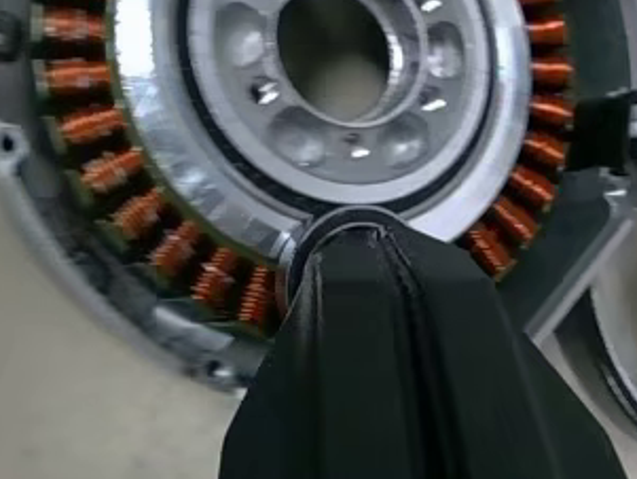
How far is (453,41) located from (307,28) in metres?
0.021

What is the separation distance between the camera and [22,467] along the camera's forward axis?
0.369 feet

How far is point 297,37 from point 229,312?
4.1cm

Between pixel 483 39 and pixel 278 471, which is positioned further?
pixel 483 39

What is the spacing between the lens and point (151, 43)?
0.333 feet

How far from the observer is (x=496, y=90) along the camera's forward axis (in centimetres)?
11.8

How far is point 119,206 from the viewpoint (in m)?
0.101

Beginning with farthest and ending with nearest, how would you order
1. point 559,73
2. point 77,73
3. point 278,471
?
point 559,73
point 77,73
point 278,471

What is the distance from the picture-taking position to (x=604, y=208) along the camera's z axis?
4.77 inches

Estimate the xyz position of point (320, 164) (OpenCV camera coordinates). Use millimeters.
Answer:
(0, -10, 112)

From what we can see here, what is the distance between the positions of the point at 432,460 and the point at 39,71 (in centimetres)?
6.6

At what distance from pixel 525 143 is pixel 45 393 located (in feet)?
0.249

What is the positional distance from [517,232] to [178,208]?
0.157ft

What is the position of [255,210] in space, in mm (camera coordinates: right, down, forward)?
(-8, -4, 106)

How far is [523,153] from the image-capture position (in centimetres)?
12.2

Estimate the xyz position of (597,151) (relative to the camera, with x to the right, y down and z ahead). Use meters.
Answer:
(0.041, -0.013, 0.124)

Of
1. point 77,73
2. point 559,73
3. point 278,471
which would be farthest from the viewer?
point 559,73

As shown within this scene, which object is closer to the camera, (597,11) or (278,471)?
(278,471)

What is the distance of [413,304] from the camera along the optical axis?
0.075 m

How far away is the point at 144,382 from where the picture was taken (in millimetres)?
121

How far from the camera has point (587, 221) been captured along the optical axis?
12.2 cm

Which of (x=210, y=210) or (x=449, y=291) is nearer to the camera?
(x=449, y=291)
